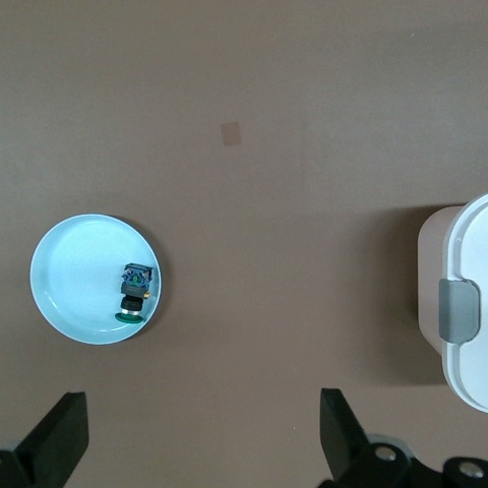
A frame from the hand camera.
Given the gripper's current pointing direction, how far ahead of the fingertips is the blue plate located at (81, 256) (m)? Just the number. 0.399
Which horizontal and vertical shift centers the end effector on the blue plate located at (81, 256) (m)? left: 0.203 and up: 0.015
